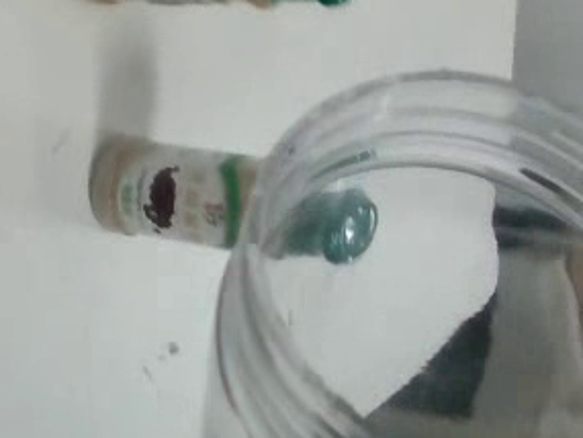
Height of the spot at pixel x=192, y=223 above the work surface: 2 inches.
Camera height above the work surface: 11 inches.
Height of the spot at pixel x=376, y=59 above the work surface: 0 inches.
